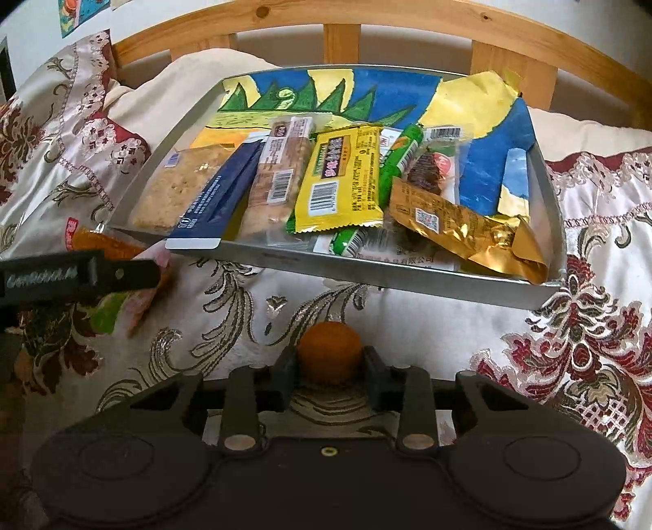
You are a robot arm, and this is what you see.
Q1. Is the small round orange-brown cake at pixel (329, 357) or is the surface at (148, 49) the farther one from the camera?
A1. The farther one is the surface at (148, 49).

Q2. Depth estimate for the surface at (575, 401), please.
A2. Roughly 11.0 cm.

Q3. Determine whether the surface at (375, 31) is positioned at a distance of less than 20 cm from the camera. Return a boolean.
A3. False

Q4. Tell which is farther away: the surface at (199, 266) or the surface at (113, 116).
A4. The surface at (113, 116) is more distant.

